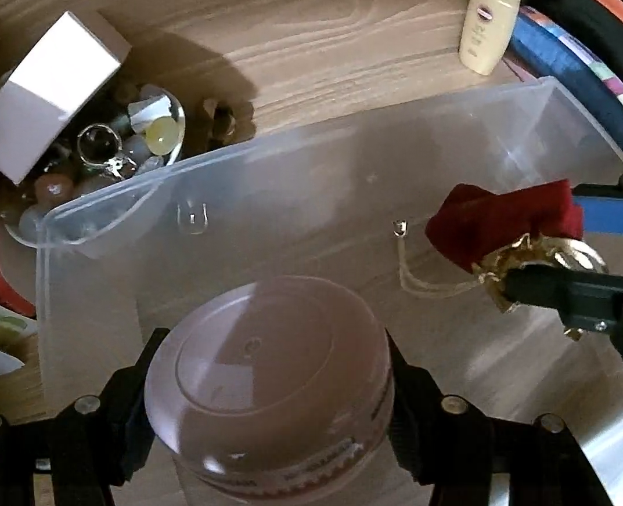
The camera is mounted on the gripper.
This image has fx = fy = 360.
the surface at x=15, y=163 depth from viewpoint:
10.9 centimeters
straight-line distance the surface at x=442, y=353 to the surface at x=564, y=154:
13.3 centimeters
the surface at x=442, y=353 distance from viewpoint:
16.0 centimeters
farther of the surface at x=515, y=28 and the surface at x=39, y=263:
the surface at x=515, y=28
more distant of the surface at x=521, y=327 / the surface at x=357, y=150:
the surface at x=521, y=327
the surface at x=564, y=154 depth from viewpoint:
16.3 centimeters
